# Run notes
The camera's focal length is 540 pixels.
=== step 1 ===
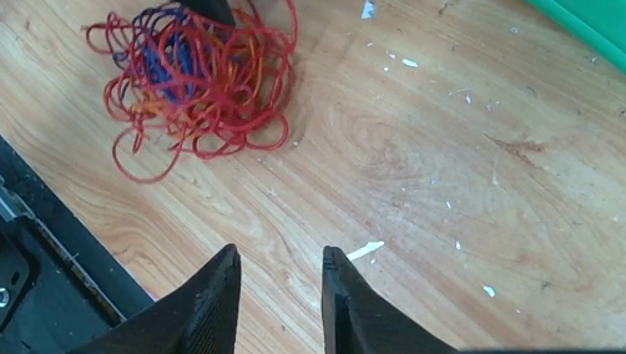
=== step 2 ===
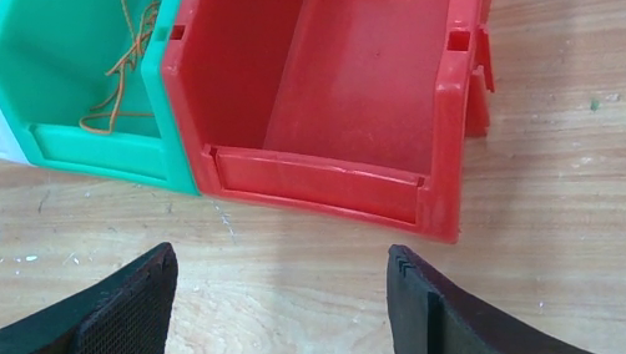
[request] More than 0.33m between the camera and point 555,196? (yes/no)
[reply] no
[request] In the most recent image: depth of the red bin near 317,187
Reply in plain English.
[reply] The scene depth at the red bin near 317,187 is 0.222m.
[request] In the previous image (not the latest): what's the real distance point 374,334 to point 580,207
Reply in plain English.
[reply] The distance separating point 374,334 and point 580,207 is roughly 0.201m.
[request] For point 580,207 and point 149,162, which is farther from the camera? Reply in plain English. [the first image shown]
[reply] From the camera's viewpoint, the farther of point 580,207 and point 149,162 is point 149,162.
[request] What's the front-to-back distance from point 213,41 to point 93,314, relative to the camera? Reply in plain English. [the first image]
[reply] The front-to-back separation from point 213,41 back to point 93,314 is 0.072m.
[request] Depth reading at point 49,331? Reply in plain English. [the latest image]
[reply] The z-distance from the camera to point 49,331 is 0.084m.
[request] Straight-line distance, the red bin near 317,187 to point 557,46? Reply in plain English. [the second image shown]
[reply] A straight line from the red bin near 317,187 to point 557,46 would be 0.124m long.
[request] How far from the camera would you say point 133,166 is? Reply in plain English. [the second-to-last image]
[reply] In camera coordinates, point 133,166 has a depth of 0.369m.
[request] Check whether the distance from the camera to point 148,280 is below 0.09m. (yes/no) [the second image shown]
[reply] no
